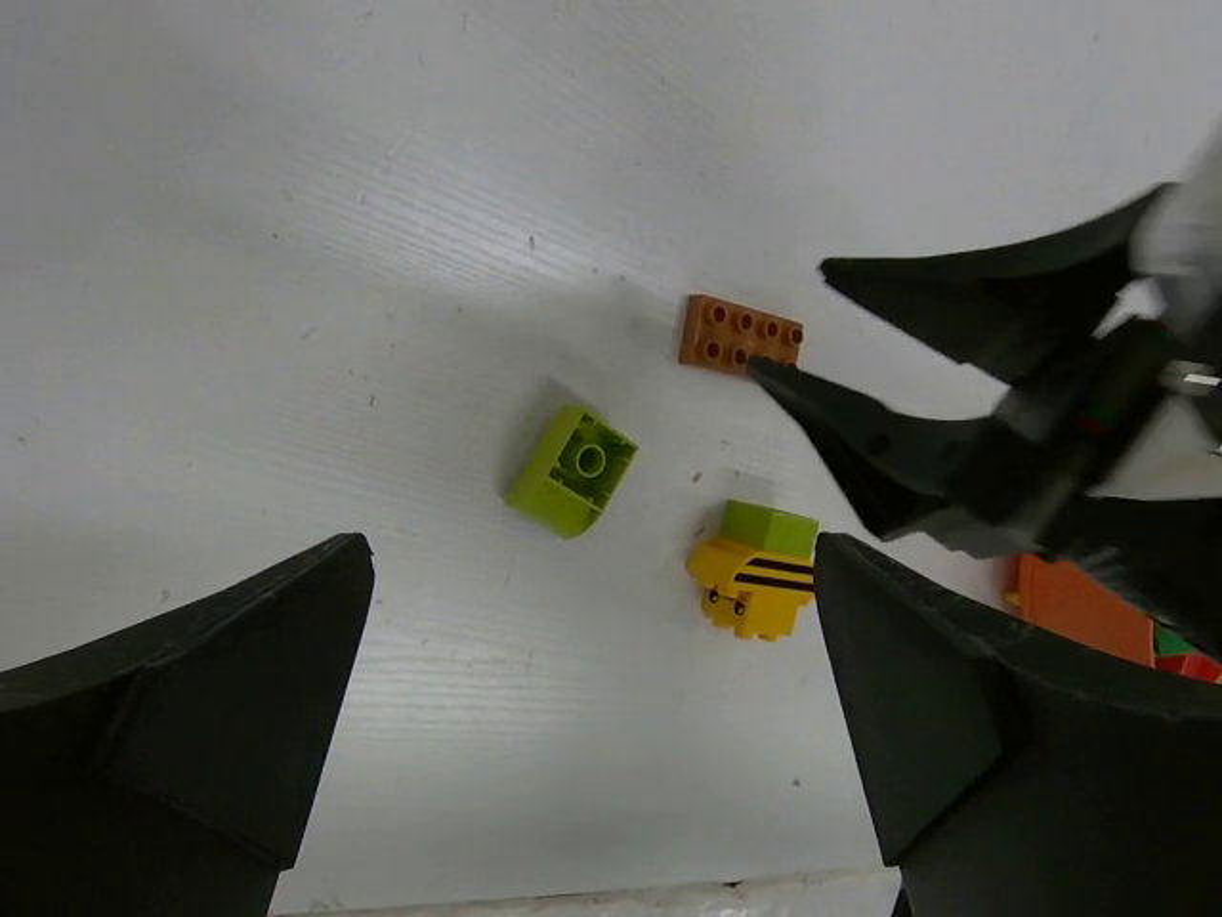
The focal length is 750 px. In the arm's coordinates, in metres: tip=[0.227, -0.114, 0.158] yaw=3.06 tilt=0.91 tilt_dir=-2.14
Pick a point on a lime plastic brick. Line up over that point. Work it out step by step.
Lime plastic brick: pixel (579, 463)
Spot straight below the gripper: (391, 471)
Error right in the picture ≈ 0.072 m
Error up in the picture ≈ 0.000 m
Picture right, in the arm's axes = (cos(yaw), sin(yaw)) = (cos(3.06), sin(3.06)) = (-0.997, 0.082)
Picture up, in the arm's axes = (-sin(yaw), cos(yaw)) = (-0.082, -0.997)
Move = error right × picture right + error up × picture up = 0.072 × (-0.997, 0.082) + 0.000 × (-0.082, -0.997) = (-0.072, 0.006) m
New position = tip + move = (0.227, -0.114) + (-0.072, 0.006) = (0.155, -0.108) m
Distance to move = √((-0.072)² + 0.006²) = 0.072 m
Lined up already (within 0.02 m)? 0.072 ≥ 0.02, so no
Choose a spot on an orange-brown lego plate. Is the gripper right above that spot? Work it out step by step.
Orange-brown lego plate: pixel (722, 333)
Spot straight below the gripper: (391, 471)
Error right in the picture ≈ 0.149 m
Error up in the picture ≈ 0.054 m
Picture right, in the arm's axes = (cos(yaw), sin(yaw)) = (cos(3.06), sin(3.06)) = (-0.997, 0.082)
Picture up, in the arm's axes = (-sin(yaw), cos(yaw)) = (-0.082, -0.997)
Move = error right × picture right + error up × picture up = 0.149 × (-0.997, 0.082) + 0.054 × (-0.082, -0.997) = (-0.153, -0.042) m
New position = tip + move = (0.227, -0.114) + (-0.153, -0.042) = (0.074, -0.156) m
Distance to move = √((-0.153)² + (-0.042)²) = 0.159 m
Lined up (within 0.02 m)? 0.159 ≥ 0.02, so no
